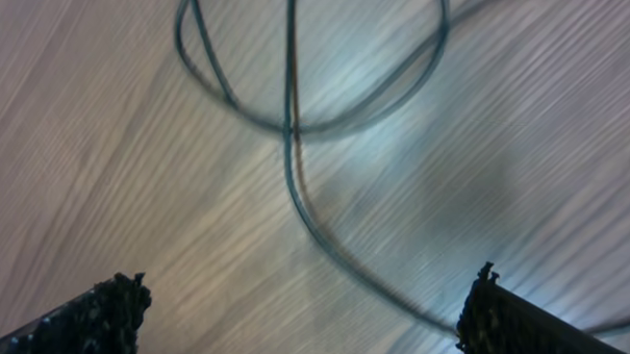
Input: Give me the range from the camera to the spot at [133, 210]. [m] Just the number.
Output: 0.29
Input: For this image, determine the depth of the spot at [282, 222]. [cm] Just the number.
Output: 26
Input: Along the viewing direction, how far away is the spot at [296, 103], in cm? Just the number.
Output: 25
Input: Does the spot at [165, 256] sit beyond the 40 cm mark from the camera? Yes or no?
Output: No
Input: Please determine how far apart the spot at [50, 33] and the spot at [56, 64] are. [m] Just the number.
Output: 0.03
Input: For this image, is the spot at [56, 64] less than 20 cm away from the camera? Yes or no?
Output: No
